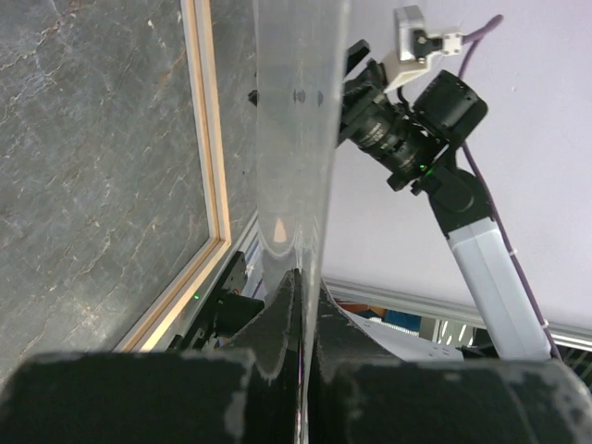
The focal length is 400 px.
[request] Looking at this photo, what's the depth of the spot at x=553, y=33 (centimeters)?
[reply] About 51cm.
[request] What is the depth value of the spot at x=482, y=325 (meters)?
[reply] About 0.82m.
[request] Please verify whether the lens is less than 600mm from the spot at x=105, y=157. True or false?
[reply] True.
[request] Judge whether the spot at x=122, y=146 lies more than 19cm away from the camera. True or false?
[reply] True.
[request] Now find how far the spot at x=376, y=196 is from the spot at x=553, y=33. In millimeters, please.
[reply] About 366mm.
